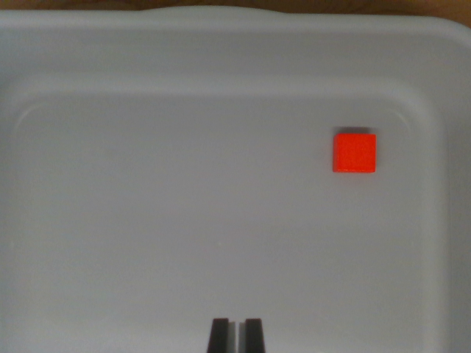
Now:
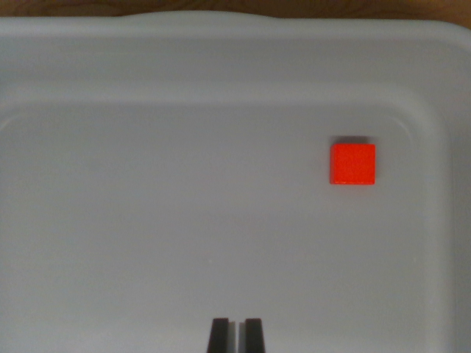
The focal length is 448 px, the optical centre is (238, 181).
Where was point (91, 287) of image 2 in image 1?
[106, 267]
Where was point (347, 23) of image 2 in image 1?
[351, 18]
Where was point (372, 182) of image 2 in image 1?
[373, 170]
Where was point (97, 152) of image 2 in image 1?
[113, 140]
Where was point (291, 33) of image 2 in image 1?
[298, 26]
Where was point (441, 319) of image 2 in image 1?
[438, 301]
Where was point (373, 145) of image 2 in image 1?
[374, 136]
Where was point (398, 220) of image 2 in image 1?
[397, 206]
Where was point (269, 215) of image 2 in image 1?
[275, 200]
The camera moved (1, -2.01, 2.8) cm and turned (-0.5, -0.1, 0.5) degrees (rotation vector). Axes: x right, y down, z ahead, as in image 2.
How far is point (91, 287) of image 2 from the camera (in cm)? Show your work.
In image 1: (106, 267)
Lens distortion: small
Corrected for the turn = (106, 267) rotated by (0.5, 0.1, -0.5) degrees = (108, 264)
Shift in y = 264 − 287 = -23 px
Pixels from centre = 264 − 181 = 83 px
Depth = (focal length × move down − pixels from centre × move ahead) / shift = (448 × (-2.01) − 83 × 2.8) / (-23) = (-900.48 − 232.4) / (-23) = -1132.88 / (-23) = 49.3 cm
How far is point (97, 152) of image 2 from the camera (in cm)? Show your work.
In image 1: (113, 140)
Lens distortion: small
Corrected for the turn = (113, 140) rotated by (0.5, 0.1, -0.5) degrees = (113, 137)
Shift in x = 113 − 97 = 16 px
Pixels from centre = 113 − 238 = -125 px
Depth = (focal length × move right − pixels from centre × move ahead) / shift = (448 × 1 − (-125) × 2.8) / 16 = (448 − (-350)) / 16 = 798 / 16 = 49.9 cm
